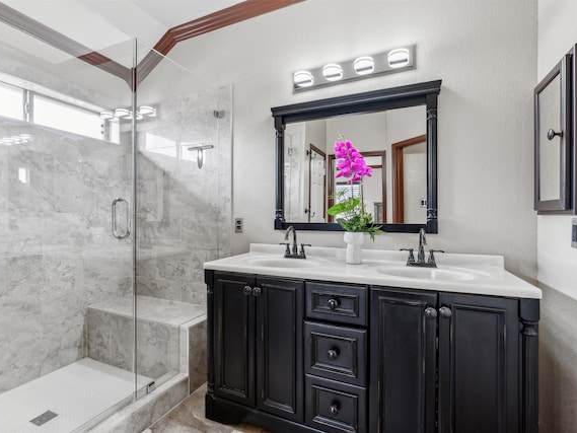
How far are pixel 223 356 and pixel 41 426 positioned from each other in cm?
99

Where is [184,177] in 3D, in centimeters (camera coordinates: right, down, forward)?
(-83, -31, 247)

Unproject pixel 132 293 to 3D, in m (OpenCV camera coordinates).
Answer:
(-1.19, 0.58, 2.35)

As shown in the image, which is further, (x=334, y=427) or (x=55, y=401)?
(x=55, y=401)

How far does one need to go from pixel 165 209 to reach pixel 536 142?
2.34 m

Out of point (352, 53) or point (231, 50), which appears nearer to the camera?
point (352, 53)

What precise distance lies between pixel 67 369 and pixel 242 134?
2.08 meters

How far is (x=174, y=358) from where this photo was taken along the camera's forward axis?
6.69 feet

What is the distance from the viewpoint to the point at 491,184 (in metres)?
1.72

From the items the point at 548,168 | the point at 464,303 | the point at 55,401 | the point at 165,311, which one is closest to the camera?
the point at 464,303

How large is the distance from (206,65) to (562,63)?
86.9 inches

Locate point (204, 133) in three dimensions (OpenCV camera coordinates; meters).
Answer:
(-0.68, -0.67, 2.49)

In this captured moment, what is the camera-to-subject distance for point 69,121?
2239 millimetres

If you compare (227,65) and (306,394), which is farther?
(227,65)

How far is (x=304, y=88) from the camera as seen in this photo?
215 centimetres

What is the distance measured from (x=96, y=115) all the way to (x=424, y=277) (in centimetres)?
253

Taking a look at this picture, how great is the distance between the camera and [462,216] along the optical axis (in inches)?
69.9

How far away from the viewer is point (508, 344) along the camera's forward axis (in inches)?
46.6

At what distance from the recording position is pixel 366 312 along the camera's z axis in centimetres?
140

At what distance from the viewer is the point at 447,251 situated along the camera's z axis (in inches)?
71.2

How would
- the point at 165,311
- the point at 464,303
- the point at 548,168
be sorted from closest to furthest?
1. the point at 464,303
2. the point at 548,168
3. the point at 165,311

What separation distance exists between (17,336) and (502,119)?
10.3 feet

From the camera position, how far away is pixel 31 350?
2025mm
